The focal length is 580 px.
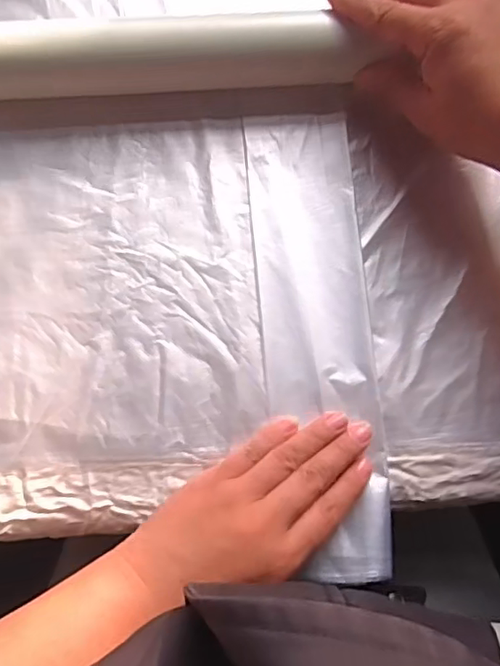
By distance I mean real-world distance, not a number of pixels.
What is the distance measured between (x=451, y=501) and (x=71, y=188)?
28.3 centimetres

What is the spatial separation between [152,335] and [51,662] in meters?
0.164

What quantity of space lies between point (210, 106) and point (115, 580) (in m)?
0.269

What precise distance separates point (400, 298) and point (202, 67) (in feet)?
0.585

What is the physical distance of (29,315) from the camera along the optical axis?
32.4cm

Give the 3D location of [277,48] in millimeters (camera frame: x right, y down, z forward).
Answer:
(16, -163, 334)

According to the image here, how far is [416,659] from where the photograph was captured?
0.145m

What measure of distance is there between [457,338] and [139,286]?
18.6cm

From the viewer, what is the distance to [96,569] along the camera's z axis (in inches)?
11.02

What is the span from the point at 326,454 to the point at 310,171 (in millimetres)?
168

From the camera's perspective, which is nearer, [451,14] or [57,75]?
[451,14]

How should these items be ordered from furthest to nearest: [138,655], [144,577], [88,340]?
[88,340] > [144,577] > [138,655]

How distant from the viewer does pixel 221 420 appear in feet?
1.054

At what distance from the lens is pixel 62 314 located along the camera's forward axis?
0.326 meters

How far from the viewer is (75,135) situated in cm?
34.5

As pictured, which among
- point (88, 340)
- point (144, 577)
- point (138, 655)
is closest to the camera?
point (138, 655)

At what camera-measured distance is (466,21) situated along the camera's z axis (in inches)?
11.35

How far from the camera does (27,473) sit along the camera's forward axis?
12.23 inches

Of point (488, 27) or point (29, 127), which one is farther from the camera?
point (29, 127)

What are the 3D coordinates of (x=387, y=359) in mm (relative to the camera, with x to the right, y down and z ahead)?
(78, 15, 332)

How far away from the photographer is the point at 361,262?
1.117 feet

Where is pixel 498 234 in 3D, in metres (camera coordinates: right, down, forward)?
(0.149, -0.059, 0.351)
